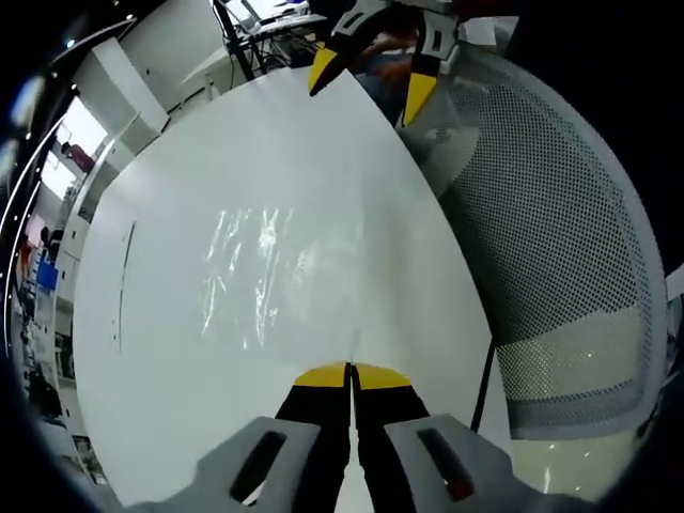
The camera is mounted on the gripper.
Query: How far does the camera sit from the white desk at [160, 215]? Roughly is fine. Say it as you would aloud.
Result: three hundred thirty-one millimetres
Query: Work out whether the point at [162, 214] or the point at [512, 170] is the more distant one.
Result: the point at [162, 214]
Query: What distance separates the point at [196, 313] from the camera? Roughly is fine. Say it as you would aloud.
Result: two hundred thirty-six millimetres
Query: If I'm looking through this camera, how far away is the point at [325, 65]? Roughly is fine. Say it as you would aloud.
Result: one hundred thirty-six millimetres
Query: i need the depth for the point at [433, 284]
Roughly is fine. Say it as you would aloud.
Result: two hundred seven millimetres
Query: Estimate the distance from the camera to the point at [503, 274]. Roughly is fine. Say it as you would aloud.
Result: two hundred three millimetres
